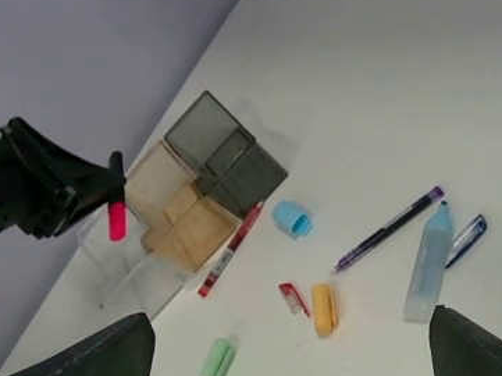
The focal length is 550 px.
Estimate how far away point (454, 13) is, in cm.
56.6
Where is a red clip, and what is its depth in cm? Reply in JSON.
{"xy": [296, 302], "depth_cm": 49.8}
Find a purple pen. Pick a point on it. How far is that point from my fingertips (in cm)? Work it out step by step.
Where the fingertips would meet: pixel (290, 322), depth ≈ 14.9 cm
Purple pen: pixel (435, 194), depth ≈ 46.0 cm
Forward = object depth − fingertip depth = 46.0 − 14.9 = 31.1 cm
Right of the fingertips ≈ 11.0 cm
Down from the fingertips ≈ -6.6 cm
Distance = √(forward² + right² + down²) = √(31.1² + 11.0² + (-6.6)²) = 33.6 cm
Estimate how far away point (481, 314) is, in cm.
39.1
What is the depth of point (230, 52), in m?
0.817
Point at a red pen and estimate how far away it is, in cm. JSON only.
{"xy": [253, 215], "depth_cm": 59.2}
